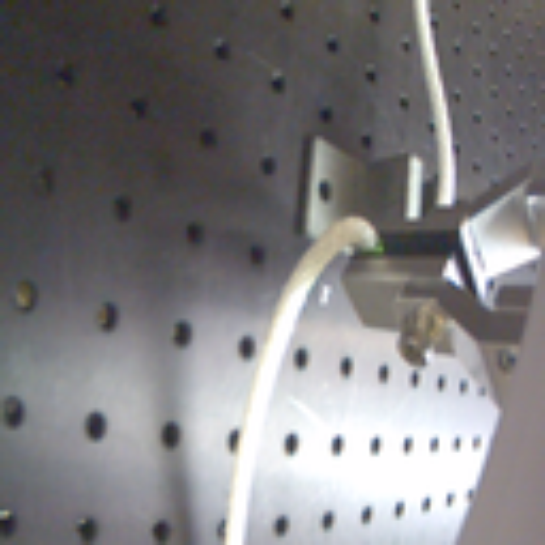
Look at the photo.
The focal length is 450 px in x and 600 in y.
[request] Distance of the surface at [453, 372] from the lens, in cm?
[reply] 22.8
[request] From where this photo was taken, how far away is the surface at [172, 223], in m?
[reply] 0.138
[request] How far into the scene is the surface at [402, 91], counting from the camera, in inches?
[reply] 8.1
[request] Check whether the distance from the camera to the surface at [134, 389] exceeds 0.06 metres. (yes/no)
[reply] Yes
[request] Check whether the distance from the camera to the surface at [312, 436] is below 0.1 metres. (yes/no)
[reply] No
